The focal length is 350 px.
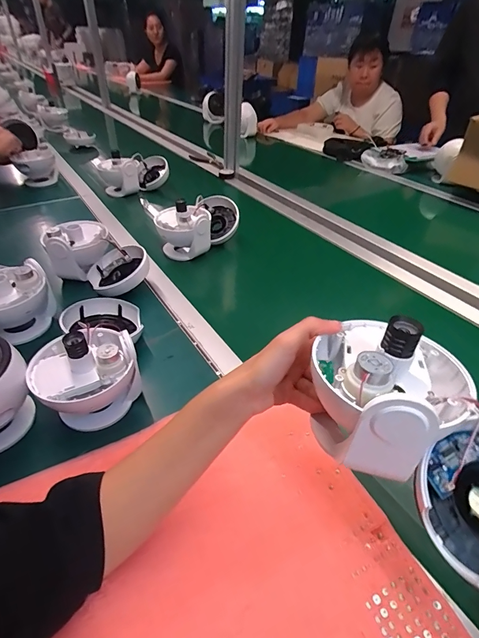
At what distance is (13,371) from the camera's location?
15.08 inches

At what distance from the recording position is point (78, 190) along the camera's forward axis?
3.267 feet

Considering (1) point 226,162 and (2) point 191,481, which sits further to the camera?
(1) point 226,162

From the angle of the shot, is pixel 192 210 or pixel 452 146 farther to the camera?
pixel 452 146

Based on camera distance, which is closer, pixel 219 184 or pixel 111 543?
pixel 111 543

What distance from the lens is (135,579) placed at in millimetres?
310

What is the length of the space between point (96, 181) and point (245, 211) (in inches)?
18.01

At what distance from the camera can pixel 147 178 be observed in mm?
1077

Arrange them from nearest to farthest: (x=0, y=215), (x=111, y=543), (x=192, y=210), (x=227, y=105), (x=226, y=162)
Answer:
(x=111, y=543) < (x=192, y=210) < (x=0, y=215) < (x=227, y=105) < (x=226, y=162)

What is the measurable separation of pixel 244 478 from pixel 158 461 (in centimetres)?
12.5

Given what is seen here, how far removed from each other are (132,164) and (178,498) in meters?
0.905

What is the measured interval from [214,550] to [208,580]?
24 millimetres

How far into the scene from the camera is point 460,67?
4.376 ft

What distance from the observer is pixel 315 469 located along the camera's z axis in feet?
1.276

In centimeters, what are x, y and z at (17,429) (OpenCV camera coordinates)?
(-27.1, 13.5, 42.7)

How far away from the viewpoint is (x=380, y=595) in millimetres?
304

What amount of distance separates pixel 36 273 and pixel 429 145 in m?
1.443

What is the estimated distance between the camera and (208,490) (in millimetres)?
368

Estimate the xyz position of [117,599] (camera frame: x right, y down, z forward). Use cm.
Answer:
(-10.4, 24.0, 29.9)

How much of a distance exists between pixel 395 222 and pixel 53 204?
1072 millimetres

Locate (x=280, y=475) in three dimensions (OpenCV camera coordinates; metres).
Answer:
(0.045, 0.172, 0.384)

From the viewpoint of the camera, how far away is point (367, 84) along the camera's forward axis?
156.1 cm

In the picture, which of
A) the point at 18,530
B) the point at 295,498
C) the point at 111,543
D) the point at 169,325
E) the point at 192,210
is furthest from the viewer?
the point at 192,210
